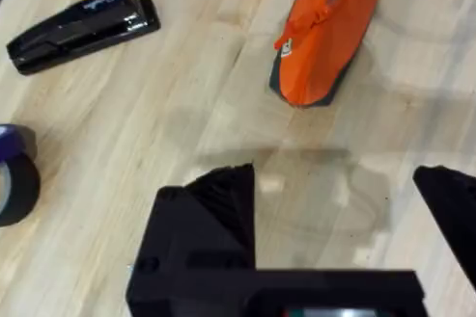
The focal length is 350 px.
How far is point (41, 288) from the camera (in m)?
0.409
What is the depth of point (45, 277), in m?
0.410
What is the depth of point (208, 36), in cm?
43.5
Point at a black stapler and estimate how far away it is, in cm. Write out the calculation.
Location: (84, 28)
Opposite edges: (7, 53), (151, 3)
Apparent span = √((151 - 7)² + (53 - 3)²) = 152 px
Actual span ≈ 17.5 cm
Distance from the camera = focal length × actual span / apparent span = 350 × 17.5 / 152 = 40.3 cm
